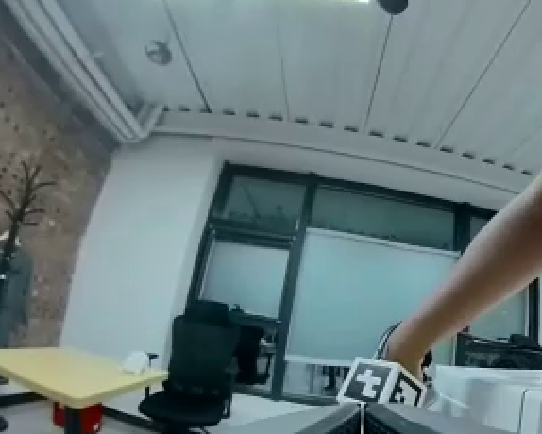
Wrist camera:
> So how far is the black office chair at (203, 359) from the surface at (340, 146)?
~7.1 ft.
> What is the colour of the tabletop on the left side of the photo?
The tabletop is pale yellow.
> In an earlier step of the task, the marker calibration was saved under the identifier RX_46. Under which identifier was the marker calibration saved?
The marker calibration was saved under the identifier RX_46.
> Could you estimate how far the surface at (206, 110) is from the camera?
~9.7 ft.
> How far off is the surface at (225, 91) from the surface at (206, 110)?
~1.3 ft.
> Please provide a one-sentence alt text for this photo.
A tilted view of an office shows a person's arm reaching in from the right, with a chair, a table and dark-framed glass panels in the background.
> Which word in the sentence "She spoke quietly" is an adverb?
The adverb in the sentence is "quietly".
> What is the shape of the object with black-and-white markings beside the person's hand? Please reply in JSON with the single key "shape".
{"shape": "cube"}
